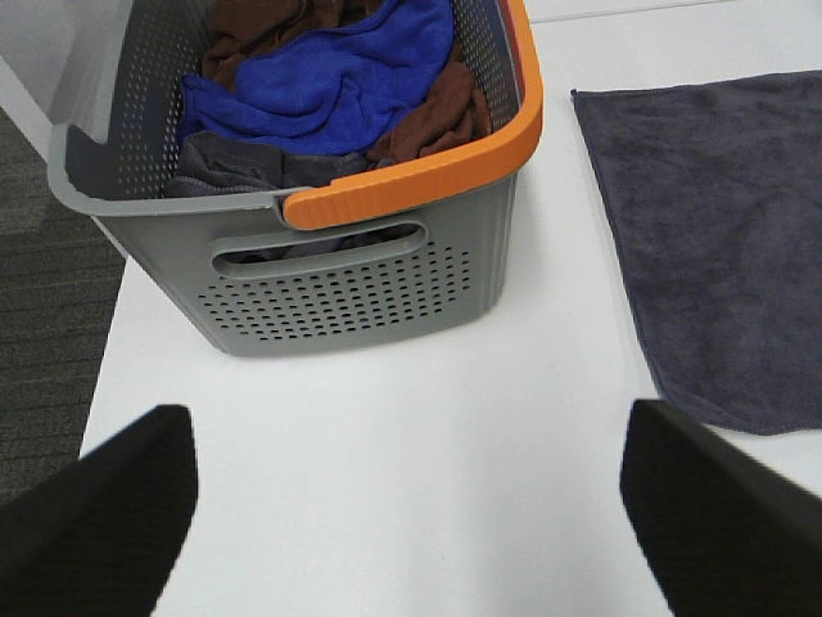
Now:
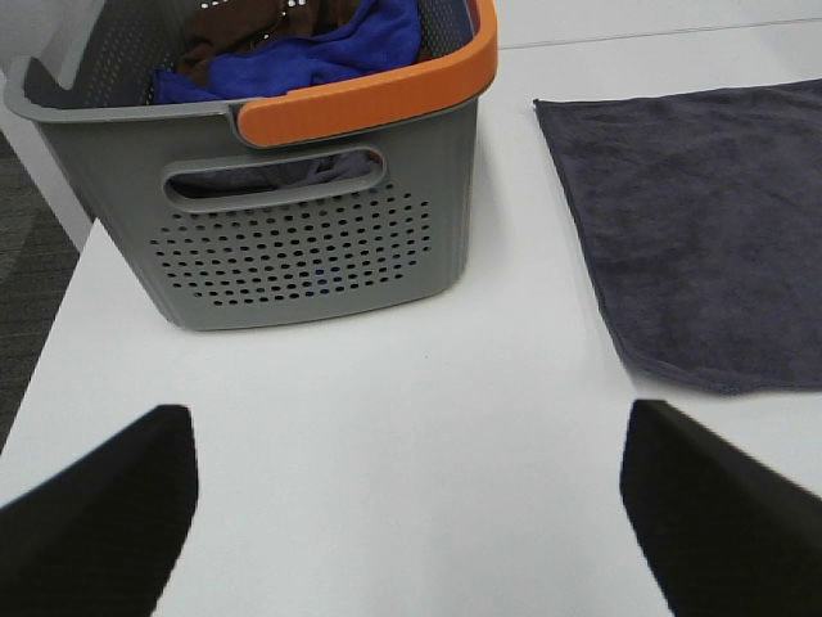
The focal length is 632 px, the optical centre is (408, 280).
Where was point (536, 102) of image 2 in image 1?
[573, 92]
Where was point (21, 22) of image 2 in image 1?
[43, 34]
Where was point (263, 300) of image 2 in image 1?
[307, 335]
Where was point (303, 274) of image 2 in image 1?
[346, 315]
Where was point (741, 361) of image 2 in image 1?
[776, 397]
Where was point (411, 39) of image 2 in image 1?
[444, 35]
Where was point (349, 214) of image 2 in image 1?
[391, 267]
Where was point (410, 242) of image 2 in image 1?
[450, 283]
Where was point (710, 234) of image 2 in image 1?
[752, 251]
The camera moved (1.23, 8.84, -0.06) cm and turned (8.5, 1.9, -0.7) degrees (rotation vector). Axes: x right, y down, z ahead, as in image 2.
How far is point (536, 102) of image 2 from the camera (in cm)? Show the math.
Same point in image 1: (573, 92)
Lens distortion: small
Corrected for the turn = (573, 92) rotated by (-8.5, -1.9, 0.7) degrees = (548, 193)
Shift in y = 193 - 102 = 91 px
Pixels from centre = 193 - 280 = -87 px
Depth = (focal length * move down - pixels from centre * move ahead) / shift = (632 * 8.84 - (-87) * (-0.06)) / 91 = (5586.88 - 5.22) / 91 = 5581.66 / 91 = 61.3 cm
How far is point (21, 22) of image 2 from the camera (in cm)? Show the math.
Same point in image 1: (43, 34)
Lens distortion: small
Corrected for the turn = (43, 34) rotated by (-8.5, -1.9, 0.7) degrees = (34, 129)
Shift in y = 129 - 22 = 107 px
Pixels from centre = 129 - 280 = -151 px
Depth = (focal length * move down - pixels from centre * move ahead) / shift = (632 * 8.84 - (-151) * (-0.06)) / 107 = (5586.88 - 9.06) / 107 = 5577.82 / 107 = 52.1 cm
